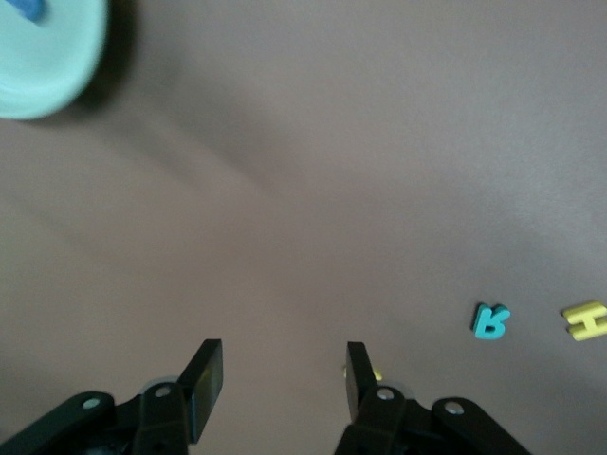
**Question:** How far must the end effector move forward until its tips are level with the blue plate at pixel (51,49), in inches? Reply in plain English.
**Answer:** The forward offset of the blue plate at pixel (51,49) from the gripper's fingertips along the gripper's pointing direction is 5.3 inches.

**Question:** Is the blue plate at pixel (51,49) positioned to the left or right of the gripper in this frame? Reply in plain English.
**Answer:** Aligning the TCP with the blue plate at pixel (51,49) requires a shift to the left.

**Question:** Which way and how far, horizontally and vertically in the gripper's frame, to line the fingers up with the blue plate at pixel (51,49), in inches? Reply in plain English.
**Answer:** The sideways and vertical offset from the gripper's axis to the blue plate at pixel (51,49) is 7.4 inches left and 7.6 inches up.

